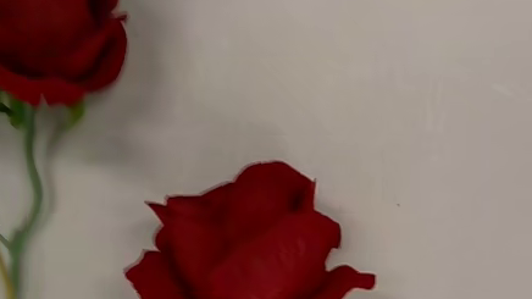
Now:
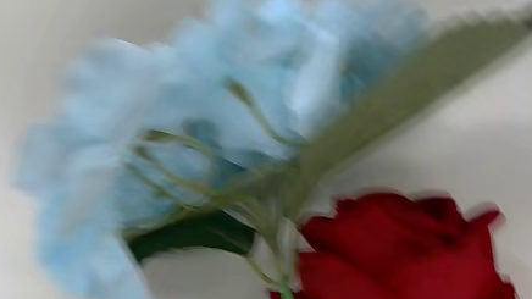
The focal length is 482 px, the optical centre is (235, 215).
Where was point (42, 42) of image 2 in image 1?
out of view
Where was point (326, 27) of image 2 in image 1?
out of view
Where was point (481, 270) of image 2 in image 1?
out of view
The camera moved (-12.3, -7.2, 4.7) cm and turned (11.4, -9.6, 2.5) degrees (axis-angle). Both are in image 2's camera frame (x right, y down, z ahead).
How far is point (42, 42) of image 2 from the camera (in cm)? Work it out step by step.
In image 1: out of view, so can't triangulate
Estimated depth ≈ 32.4 cm
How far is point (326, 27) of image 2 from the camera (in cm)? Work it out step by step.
In image 1: out of view, so can't triangulate
Estimated depth ≈ 14.9 cm
